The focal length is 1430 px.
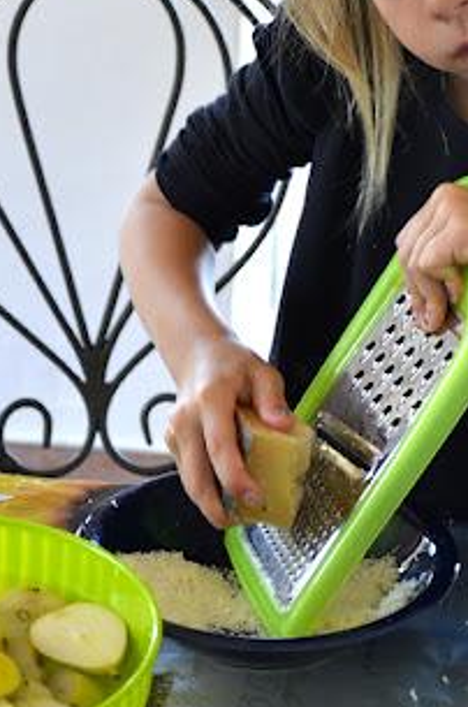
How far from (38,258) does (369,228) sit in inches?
39.8

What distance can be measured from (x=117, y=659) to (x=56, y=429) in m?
1.55

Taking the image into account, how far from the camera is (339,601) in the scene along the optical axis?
781mm

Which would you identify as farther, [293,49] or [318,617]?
[293,49]

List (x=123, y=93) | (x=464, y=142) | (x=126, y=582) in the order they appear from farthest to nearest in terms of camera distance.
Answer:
(x=123, y=93) > (x=464, y=142) > (x=126, y=582)

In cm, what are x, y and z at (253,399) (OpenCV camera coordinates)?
(1, 3, 84)

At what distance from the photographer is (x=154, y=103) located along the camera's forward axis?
1922 millimetres

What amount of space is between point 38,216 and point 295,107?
3.15 feet

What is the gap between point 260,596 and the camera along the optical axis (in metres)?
0.75

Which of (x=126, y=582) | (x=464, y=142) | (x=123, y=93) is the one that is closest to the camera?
(x=126, y=582)

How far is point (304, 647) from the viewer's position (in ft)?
2.21

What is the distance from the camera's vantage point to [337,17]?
984mm

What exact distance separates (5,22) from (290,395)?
0.97 m

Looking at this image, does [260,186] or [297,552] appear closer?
[297,552]

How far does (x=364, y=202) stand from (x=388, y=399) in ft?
1.23

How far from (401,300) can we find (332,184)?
0.34 meters

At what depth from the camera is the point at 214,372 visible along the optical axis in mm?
862

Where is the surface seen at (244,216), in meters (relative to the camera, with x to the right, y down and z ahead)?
(0.01, -0.11, 1.17)

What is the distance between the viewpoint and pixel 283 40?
109cm

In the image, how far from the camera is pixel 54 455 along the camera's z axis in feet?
7.11

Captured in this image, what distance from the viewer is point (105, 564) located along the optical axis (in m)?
0.67

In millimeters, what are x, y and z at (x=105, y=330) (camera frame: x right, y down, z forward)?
(-125, -23, 1393)

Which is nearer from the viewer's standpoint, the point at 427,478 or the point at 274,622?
the point at 274,622
